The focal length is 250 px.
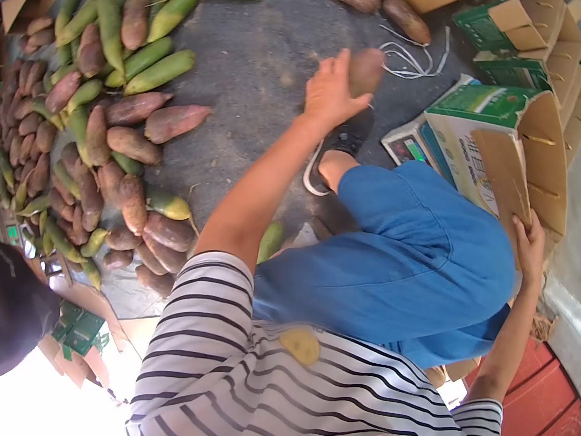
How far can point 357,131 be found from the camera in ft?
1.713

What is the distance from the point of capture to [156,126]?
477mm

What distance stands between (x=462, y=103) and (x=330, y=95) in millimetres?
252

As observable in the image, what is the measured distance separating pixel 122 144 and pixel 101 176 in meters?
0.161

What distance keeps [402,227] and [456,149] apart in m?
0.303

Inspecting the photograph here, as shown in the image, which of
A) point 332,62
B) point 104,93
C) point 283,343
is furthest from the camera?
point 104,93

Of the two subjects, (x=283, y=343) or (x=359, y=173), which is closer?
(x=283, y=343)

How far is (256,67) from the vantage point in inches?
19.54

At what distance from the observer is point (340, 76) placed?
0.344 metres

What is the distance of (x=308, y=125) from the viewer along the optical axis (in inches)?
13.34

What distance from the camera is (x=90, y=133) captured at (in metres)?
0.437

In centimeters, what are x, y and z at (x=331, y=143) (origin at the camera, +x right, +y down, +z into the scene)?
(8.6, -15.8, 51.0)

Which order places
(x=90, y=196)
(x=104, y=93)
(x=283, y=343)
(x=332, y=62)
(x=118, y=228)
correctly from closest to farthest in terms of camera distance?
1. (x=283, y=343)
2. (x=332, y=62)
3. (x=104, y=93)
4. (x=90, y=196)
5. (x=118, y=228)

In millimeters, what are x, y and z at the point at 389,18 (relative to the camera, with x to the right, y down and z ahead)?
(233, -470, 417)

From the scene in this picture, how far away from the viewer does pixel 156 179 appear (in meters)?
0.612

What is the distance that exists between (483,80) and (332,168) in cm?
58.8

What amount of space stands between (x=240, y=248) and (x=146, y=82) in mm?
480

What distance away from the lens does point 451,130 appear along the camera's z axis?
0.377 meters

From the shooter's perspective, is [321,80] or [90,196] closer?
[321,80]

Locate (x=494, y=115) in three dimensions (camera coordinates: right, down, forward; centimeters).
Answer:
(30.5, -15.0, 25.7)

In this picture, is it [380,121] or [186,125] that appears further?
[380,121]

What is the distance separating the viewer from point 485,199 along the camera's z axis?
39.7cm

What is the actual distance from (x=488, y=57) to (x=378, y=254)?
64.8cm
